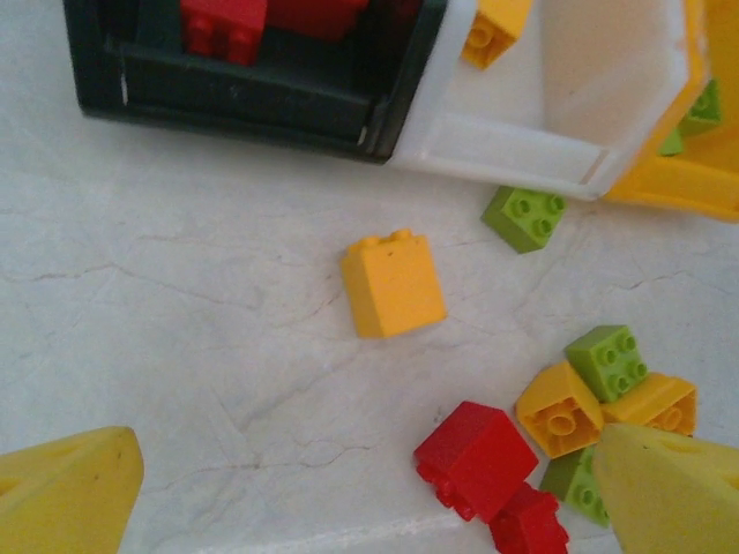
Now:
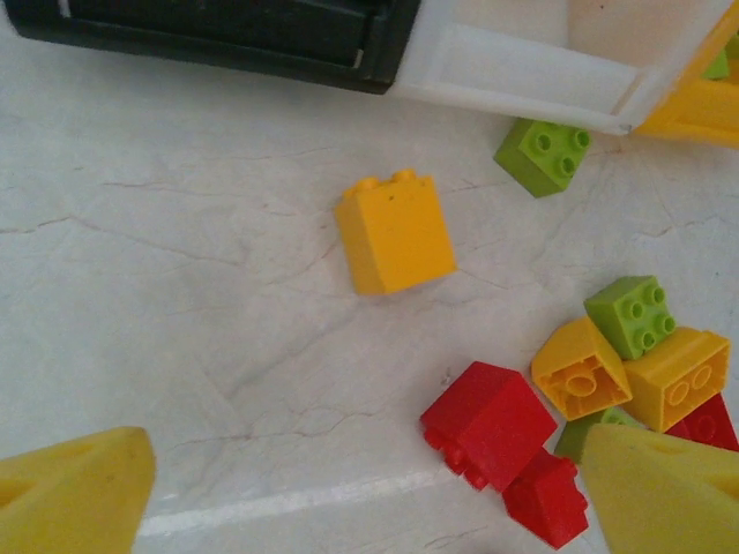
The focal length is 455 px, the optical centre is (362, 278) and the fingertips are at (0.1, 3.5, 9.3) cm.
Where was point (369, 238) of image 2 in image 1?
[369, 289]
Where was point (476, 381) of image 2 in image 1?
[465, 419]
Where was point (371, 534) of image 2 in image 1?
out of view
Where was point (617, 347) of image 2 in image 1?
[594, 391]
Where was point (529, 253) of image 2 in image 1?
[513, 303]
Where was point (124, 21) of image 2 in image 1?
[170, 105]
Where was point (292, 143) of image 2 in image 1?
[304, 204]
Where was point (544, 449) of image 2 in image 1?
[527, 484]
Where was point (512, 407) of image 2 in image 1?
[497, 444]
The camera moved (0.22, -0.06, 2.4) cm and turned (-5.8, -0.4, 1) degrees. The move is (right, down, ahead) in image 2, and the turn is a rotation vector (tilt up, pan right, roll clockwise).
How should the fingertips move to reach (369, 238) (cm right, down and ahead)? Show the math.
In image 1: (369, 289)
Lens distortion: small
Without the rotation = (369, 289) rotated by (5.8, 0.4, -1) degrees = (372, 243)
Disparity in y = 243 - 238 = 5 px, too small to triangulate
Depth ~ 16.2 cm
Right of the camera = (x - centre x) * depth / focal length = (369 - 362) * 16.2 / 455 = 0.2 cm
Down from the camera = (y - centre y) * depth / focal length = (238 - 278) * 16.2 / 455 = -1.4 cm
From the fingertips = (right, down, depth) - fingertips = (0.2, -1.4, 16.2) - (0.1, 3.5, 9.3) = (0.1, -4.9, 6.9) cm
Between the fingers? no
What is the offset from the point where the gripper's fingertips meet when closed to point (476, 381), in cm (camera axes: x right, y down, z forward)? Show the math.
In image 1: (465, 419)
Lens distortion: small
Without the rotation = (465, 419) rotated by (5.8, 0.4, -1) degrees = (468, 368)
Disparity in y = 368 - 381 = -13 px
Pixels from centre = 368 - 278 = 90 px
Depth = (focal length * move down - pixels from centre * move ahead) / disparity = (455 * (-0.06) - 90 * 2.4) / (-13) = (-27.3 - 216) / (-13) = -243.3 / (-13) = 18.7 cm
Right of the camera = (x - centre x) * depth / focal length = (476 - 362) * 18.7 / 455 = 4.7 cm
Down from the camera = (y - centre y) * depth / focal length = (381 - 278) * 18.7 / 455 = 4.2 cm
From the fingertips = (right, down, depth) - fingertips = (4.7, 4.2, 18.7) - (0.1, 3.5, 9.3) = (4.6, 0.7, 9.4) cm
Between the fingers? no
